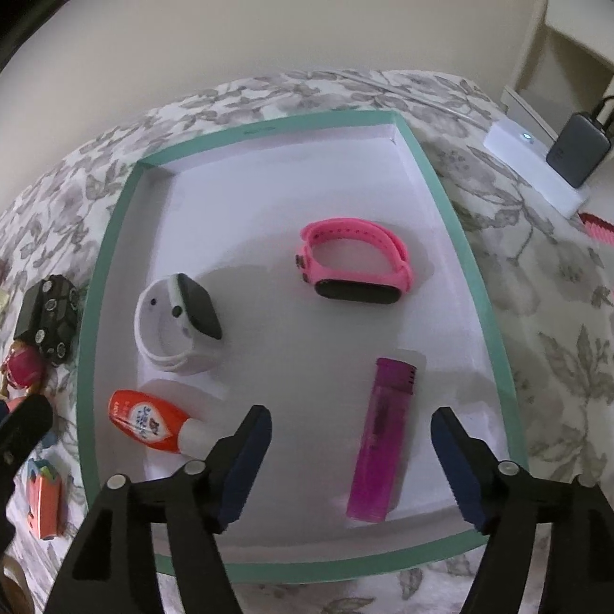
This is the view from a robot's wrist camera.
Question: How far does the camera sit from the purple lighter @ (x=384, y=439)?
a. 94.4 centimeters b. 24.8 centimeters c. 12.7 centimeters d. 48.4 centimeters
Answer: c

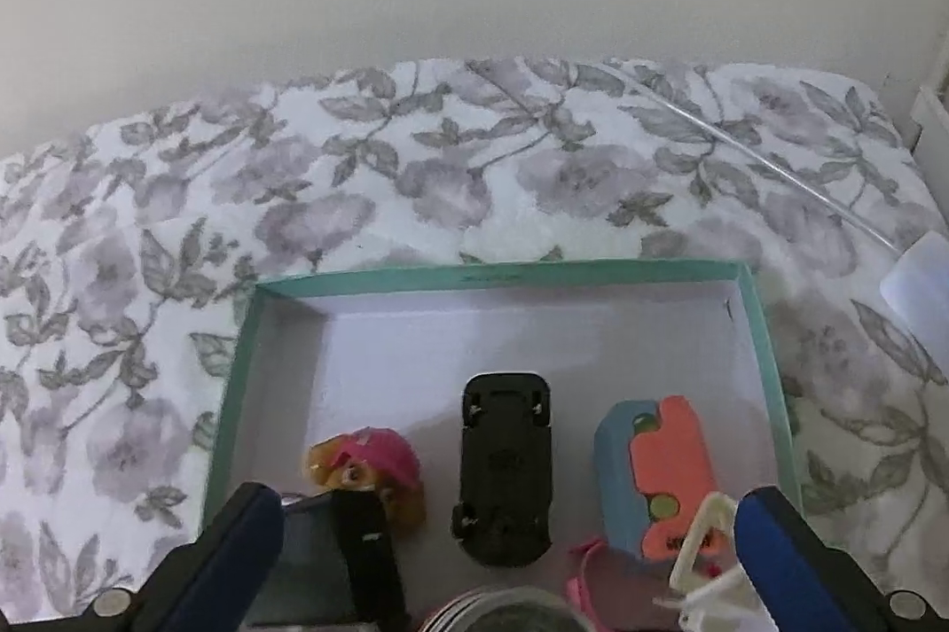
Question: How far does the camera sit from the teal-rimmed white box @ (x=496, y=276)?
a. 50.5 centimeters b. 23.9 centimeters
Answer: b

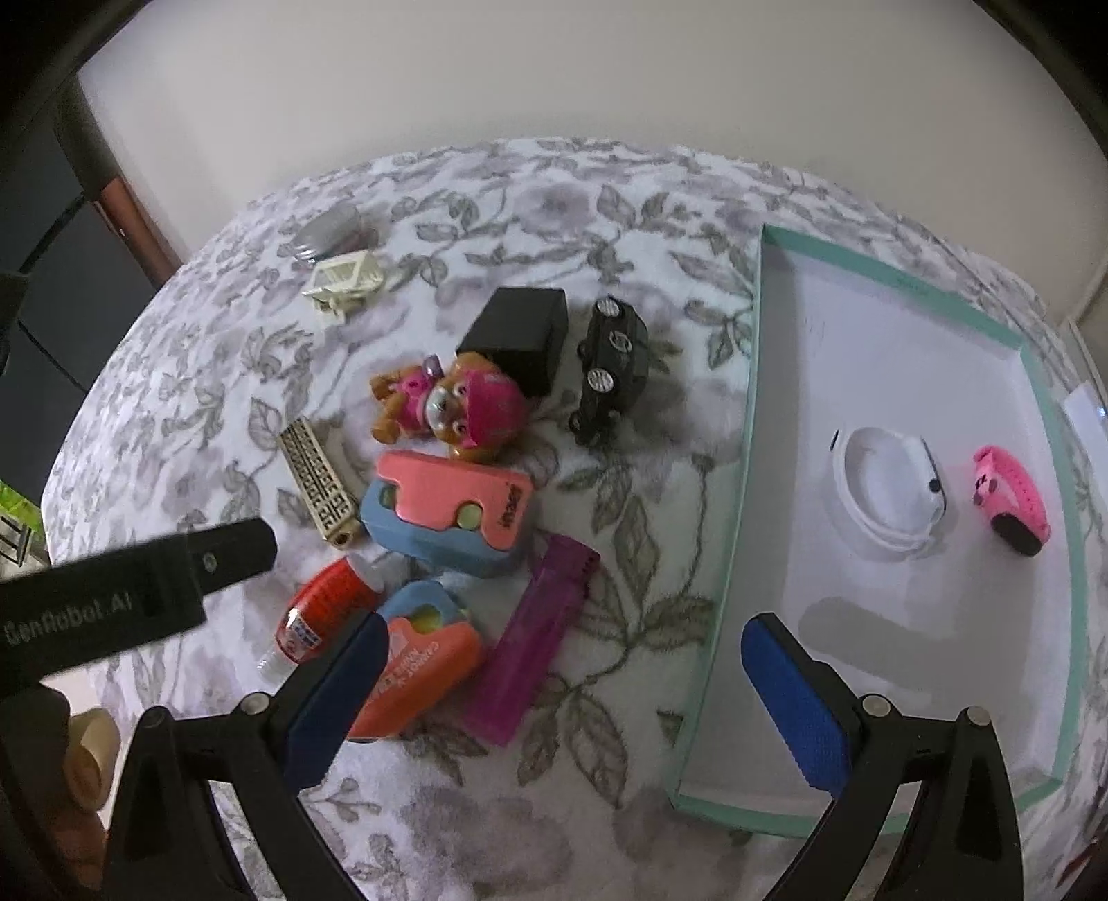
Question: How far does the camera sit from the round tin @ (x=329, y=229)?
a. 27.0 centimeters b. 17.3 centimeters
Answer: a

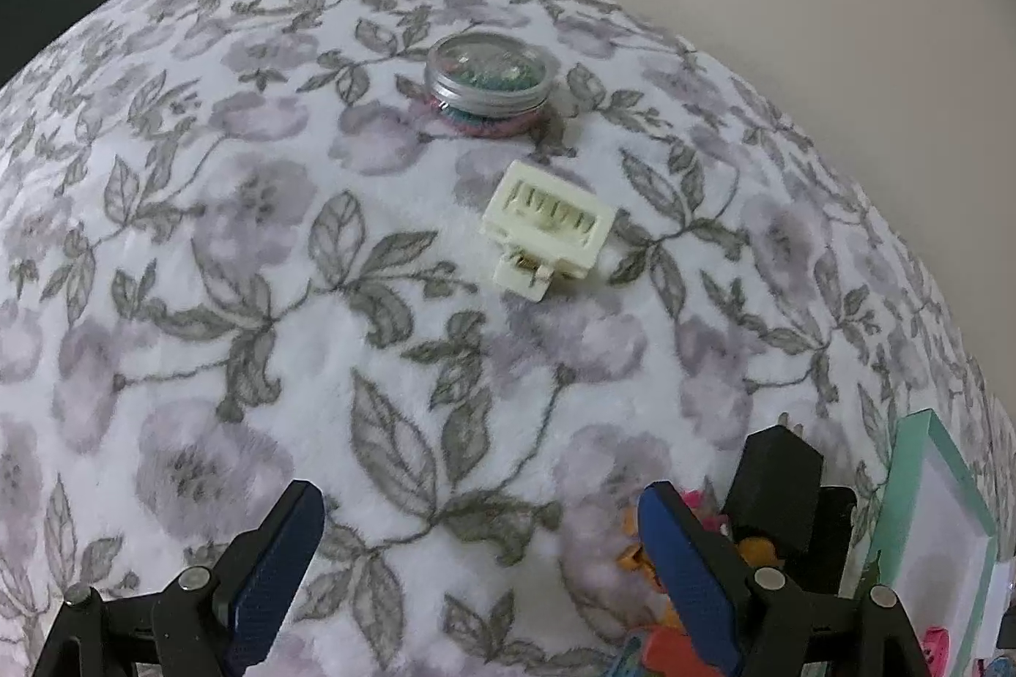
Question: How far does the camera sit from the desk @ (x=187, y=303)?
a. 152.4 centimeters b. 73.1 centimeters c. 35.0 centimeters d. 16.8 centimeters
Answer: d

